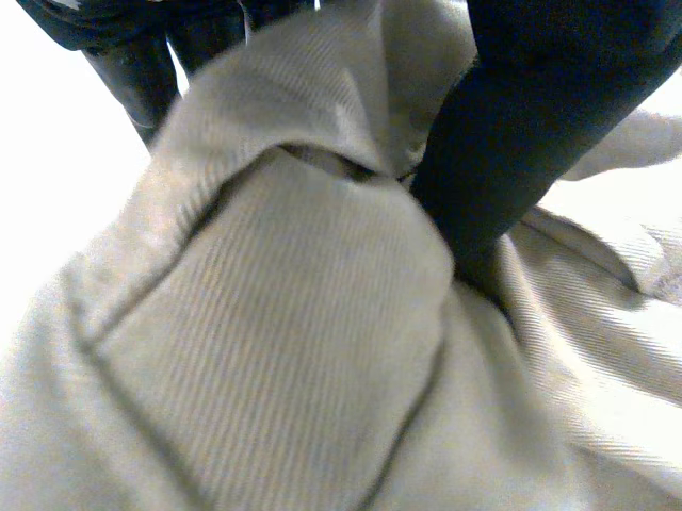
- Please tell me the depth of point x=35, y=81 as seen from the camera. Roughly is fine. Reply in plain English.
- Roughly 61 cm.
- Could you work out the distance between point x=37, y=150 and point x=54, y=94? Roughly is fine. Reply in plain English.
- They're about 10 cm apart.
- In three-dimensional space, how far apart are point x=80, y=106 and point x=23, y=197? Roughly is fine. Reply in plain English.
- approx 19 cm
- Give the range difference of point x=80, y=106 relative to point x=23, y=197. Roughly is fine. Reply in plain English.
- It's 10 cm farther away.
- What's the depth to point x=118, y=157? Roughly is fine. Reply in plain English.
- It's 69 cm away.
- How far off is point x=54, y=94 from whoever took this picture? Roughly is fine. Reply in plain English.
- Somewhere near 63 cm.
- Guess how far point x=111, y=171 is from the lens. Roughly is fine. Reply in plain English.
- It's roughly 67 cm from the lens.
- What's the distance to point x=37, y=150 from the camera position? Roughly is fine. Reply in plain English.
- Looks like 59 cm.
